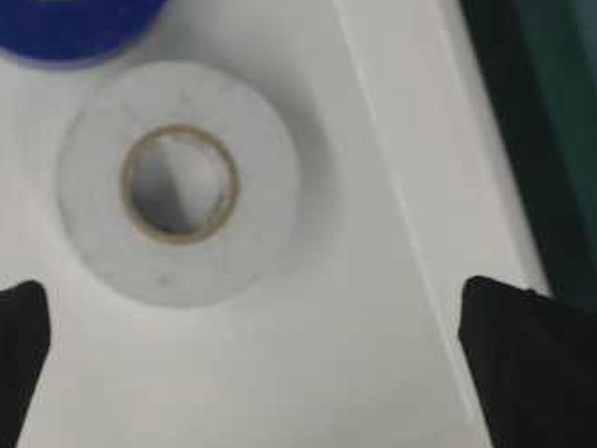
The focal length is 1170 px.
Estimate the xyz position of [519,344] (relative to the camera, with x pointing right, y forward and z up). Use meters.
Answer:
(0.025, 0.130, -0.014)

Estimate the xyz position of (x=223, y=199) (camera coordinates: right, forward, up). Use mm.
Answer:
(-24, 366, 8)

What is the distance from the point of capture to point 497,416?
0.141 meters

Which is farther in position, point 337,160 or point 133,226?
point 337,160

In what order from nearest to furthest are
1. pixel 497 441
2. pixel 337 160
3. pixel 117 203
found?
pixel 497 441
pixel 117 203
pixel 337 160

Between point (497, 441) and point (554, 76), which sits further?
point (554, 76)

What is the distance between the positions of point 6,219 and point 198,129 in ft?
0.225

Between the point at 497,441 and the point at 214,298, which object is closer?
the point at 497,441

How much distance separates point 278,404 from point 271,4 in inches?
5.26

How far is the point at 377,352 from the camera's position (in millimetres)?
397

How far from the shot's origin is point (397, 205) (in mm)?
399

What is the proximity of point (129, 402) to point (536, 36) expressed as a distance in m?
0.187

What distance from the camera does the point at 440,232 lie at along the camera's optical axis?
39.2 centimetres

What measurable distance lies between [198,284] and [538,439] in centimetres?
24.1

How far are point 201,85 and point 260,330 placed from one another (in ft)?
0.276

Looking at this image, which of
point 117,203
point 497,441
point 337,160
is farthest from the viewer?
point 337,160

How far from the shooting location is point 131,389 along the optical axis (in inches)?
14.92

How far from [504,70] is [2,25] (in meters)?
0.169

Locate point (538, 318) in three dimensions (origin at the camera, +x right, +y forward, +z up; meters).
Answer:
(0.027, 0.132, -0.011)

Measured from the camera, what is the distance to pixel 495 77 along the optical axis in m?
0.405

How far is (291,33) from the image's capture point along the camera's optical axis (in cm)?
39.2

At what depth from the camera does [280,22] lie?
39.1 centimetres

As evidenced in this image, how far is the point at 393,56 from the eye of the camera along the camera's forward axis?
385mm
